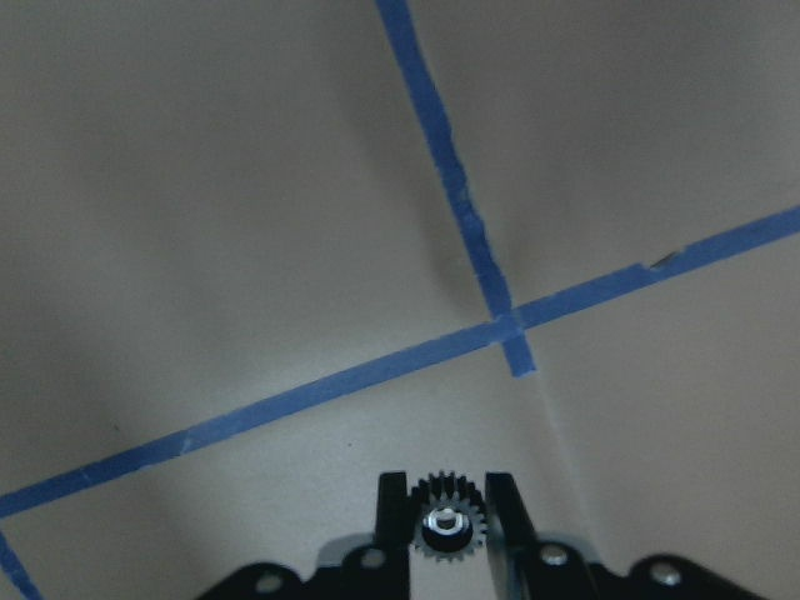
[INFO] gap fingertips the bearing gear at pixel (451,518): 0.3 cm
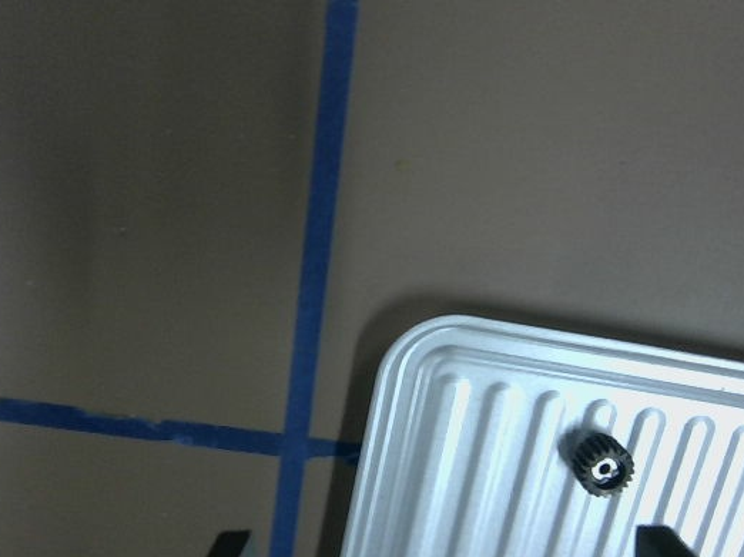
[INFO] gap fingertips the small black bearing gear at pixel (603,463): 11.4 cm
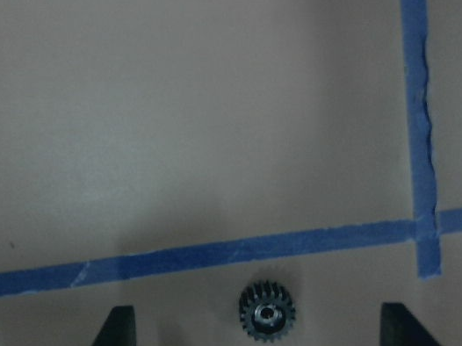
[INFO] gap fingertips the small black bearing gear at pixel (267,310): 0.6 cm
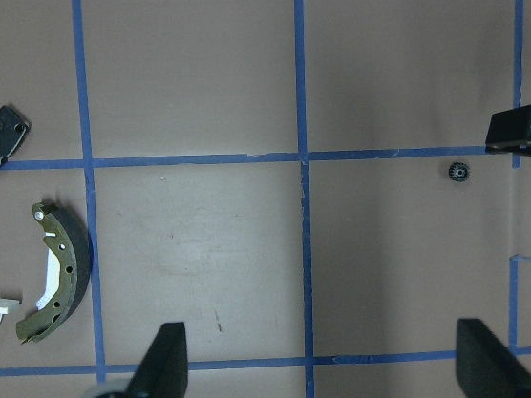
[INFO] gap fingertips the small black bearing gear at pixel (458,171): 38.7 cm
